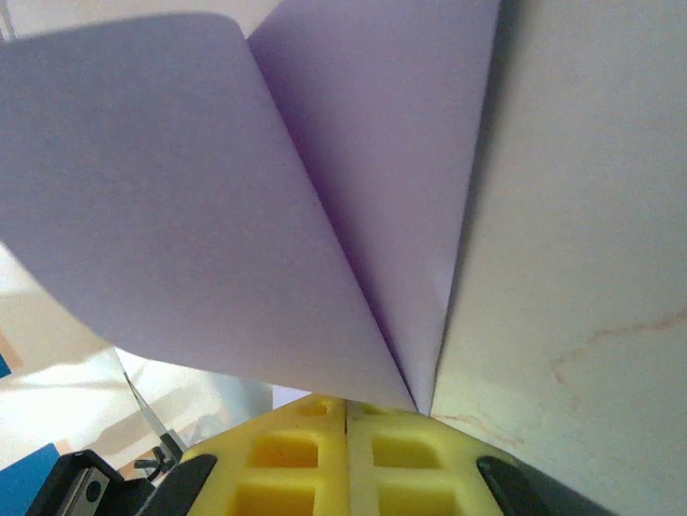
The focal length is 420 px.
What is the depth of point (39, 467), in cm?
60.8
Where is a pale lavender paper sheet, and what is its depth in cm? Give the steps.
Position in the image: (161, 206)
Edge pixels: (56, 297), (308, 180)
Size in the image = √((308 − 56)² + (297 − 180)²) = 278 px
True size ≈ 4.4 cm
Distance from the camera = focal length × true size ÷ size in the image = 420 × 4.4 ÷ 278 = 6.6 cm
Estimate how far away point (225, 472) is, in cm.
6.0
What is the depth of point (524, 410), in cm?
5.7
